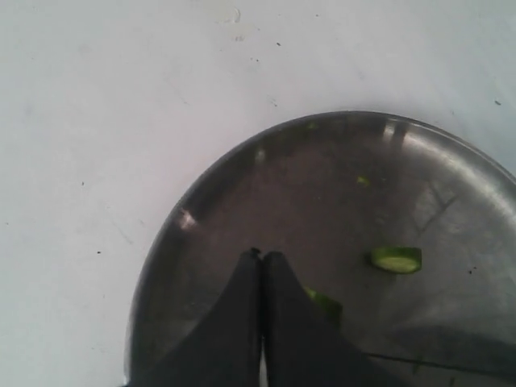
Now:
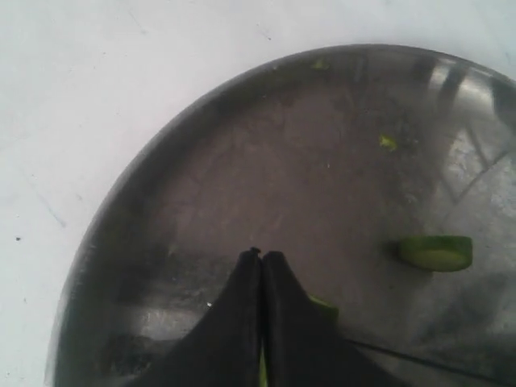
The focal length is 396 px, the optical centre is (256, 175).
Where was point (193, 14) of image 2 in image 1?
[219, 88]
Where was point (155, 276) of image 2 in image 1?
[197, 279]
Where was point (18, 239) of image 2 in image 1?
[98, 252]
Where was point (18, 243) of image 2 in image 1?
[99, 255]
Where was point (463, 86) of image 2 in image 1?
[417, 139]
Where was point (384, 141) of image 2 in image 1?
[360, 179]
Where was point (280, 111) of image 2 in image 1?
[284, 159]
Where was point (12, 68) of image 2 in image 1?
[91, 130]
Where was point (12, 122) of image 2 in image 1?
[93, 169]
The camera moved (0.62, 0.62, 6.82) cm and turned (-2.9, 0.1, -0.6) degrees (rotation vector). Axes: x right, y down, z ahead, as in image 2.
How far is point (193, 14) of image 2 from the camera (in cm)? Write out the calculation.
In image 1: (219, 88)
Lens distortion: small
Corrected for the turn = (219, 88) rotated by (2.9, -0.1, 0.6) degrees = (219, 66)
Parallax in y = 66 - 14 = 52 px
Pixels from centre = 66 - 175 = -109 px
Depth = (focal length * move down - pixels from centre * move ahead) / parallax = (396 * 0.62 - (-109) * 6.82) / 52 = (245.52 - (-743.38)) / 52 = 988.9 / 52 = 19.0 cm
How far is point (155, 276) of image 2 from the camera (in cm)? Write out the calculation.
In image 1: (197, 279)
Lens distortion: small
Corrected for the turn = (197, 279) rotated by (2.9, -0.1, 0.6) degrees = (196, 257)
Parallax in x = 196 - 155 = 41 px
Pixels from centre = 196 - 256 = -60 px
Depth = (focal length * move right - pixels from centre * move ahead) / parallax = (396 * 0.62 - (-60) * 6.82) / 41 = (245.52 - (-409.2)) / 41 = 654.72 / 41 = 16.0 cm
